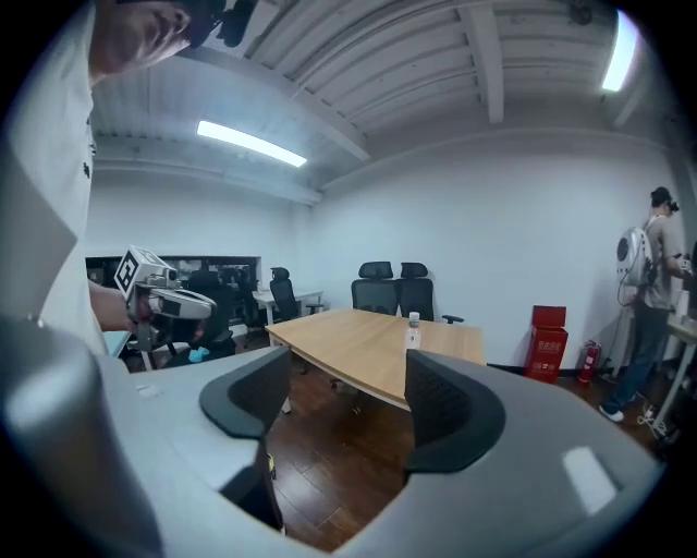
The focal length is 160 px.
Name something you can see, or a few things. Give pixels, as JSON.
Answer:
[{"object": "bottle", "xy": [412, 331]}, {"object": "bench", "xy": [358, 354]}, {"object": "floor", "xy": [326, 468]}]

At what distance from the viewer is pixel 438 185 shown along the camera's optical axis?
1459 mm

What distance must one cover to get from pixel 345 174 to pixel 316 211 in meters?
0.804

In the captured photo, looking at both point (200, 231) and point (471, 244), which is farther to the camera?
point (200, 231)

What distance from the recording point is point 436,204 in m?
1.501

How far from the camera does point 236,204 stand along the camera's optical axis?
2061 mm

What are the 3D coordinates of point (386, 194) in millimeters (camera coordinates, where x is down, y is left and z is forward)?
(-1001, -442, 1846)

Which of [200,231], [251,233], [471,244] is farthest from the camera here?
[251,233]

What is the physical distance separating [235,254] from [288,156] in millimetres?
1585

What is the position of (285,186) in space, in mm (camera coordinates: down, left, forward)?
(-1272, 896, 2066)

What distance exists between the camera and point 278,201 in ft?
8.443

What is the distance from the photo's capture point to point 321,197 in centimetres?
254.3

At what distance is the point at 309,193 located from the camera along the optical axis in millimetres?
2370

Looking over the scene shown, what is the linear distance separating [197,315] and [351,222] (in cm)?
217.8

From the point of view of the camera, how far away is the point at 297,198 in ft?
7.798

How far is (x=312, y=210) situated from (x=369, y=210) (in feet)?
3.834

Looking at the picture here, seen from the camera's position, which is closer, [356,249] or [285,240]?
[356,249]

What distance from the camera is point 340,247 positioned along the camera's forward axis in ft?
7.612
